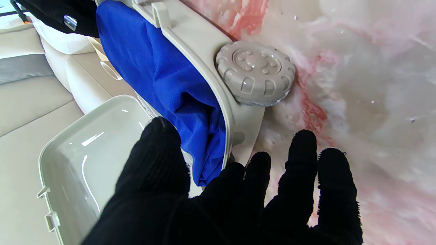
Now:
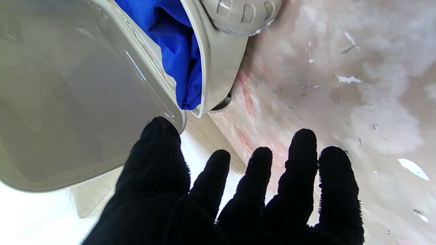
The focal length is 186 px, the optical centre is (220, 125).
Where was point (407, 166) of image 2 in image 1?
out of view
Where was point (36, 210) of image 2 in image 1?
out of view
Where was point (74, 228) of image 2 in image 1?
out of view
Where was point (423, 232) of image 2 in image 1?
out of view
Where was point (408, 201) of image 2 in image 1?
out of view
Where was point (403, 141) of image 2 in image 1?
out of view
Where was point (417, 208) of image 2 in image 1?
out of view
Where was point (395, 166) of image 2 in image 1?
out of view
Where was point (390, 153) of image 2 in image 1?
out of view
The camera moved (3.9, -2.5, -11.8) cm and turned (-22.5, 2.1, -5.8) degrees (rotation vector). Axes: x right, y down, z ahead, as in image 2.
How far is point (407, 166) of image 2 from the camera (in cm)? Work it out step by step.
Match in image 1: out of view, so can't triangulate
Depth ≈ 12.0 cm
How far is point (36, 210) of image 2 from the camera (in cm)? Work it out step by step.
Match in image 1: out of view, so can't triangulate
Depth ≈ 39.7 cm
